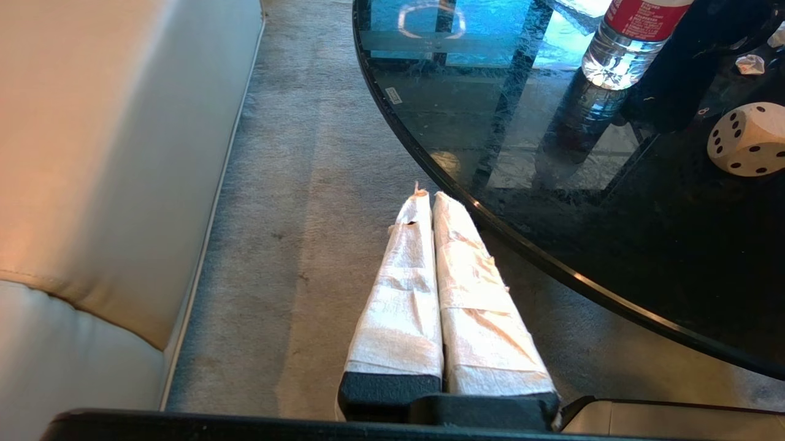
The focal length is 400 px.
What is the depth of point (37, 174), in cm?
35.8
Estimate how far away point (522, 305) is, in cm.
75.3
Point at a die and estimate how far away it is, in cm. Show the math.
Pixel: (747, 139)
Endpoints: (745, 104), (745, 177)
Span in the image = 177 - 104 = 73 px
True span ≈ 6.6 cm
Distance = focal length · true span / span in the image = 400 · 6.6 / 73 = 36.2 cm
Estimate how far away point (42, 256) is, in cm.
33.2
